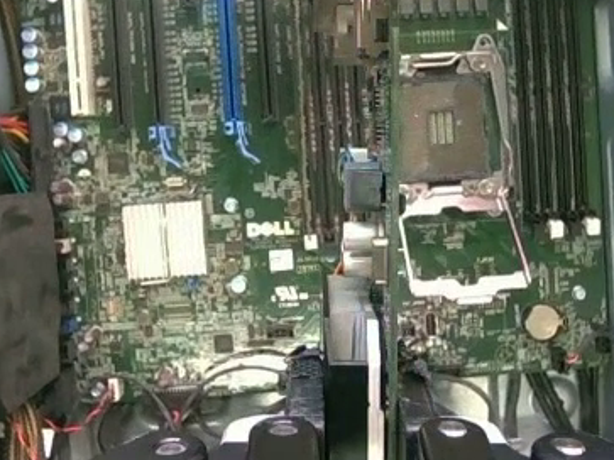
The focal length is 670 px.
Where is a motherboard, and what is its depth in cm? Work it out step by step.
Position in the image: (213, 134)
Endpoints: (33, 134), (593, 95)
Size in pixels = √((593 − 33)² + (134 − 95)²) = 561 px
Physical size ≈ 31.1 cm
Distance = focal length × physical size / size in pixels = 670 × 31.1 / 561 = 37.1 cm
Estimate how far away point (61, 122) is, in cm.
36.6
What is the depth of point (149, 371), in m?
0.375
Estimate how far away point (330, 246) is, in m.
0.373
